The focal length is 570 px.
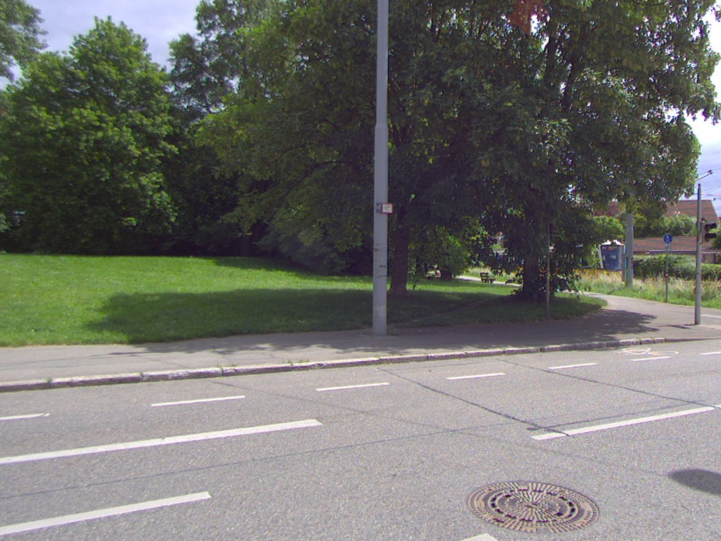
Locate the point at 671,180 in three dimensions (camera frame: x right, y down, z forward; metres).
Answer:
(9.94, -2.76, 17.35)

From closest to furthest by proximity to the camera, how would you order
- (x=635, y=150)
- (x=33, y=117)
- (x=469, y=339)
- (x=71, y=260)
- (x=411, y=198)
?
(x=469, y=339), (x=635, y=150), (x=411, y=198), (x=71, y=260), (x=33, y=117)

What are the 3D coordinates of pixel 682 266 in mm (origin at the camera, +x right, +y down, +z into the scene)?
(24780, -314, 41653)

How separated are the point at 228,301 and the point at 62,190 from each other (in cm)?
2351

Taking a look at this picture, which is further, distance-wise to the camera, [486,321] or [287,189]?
[287,189]

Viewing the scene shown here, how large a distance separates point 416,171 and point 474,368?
7.74m

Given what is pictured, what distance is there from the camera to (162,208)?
36971 millimetres

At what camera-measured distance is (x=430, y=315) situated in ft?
46.3

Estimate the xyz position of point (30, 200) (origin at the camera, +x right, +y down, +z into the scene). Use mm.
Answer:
(-18403, -3770, 34356)

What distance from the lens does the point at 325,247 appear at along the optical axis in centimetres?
3446

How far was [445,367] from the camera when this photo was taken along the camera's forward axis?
28.9ft

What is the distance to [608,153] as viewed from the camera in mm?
14140

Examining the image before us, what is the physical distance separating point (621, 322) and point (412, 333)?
625 cm

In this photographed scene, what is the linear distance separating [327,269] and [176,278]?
11916 millimetres

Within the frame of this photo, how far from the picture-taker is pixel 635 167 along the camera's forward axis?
13742mm

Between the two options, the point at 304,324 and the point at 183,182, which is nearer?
the point at 304,324

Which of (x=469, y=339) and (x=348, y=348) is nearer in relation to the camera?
(x=348, y=348)

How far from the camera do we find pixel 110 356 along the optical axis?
9127mm

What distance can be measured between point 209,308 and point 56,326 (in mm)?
3729

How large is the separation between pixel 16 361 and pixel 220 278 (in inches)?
632

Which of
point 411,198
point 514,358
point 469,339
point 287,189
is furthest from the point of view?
point 287,189

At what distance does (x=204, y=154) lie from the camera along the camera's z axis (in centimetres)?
3951

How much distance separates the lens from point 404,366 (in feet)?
29.2
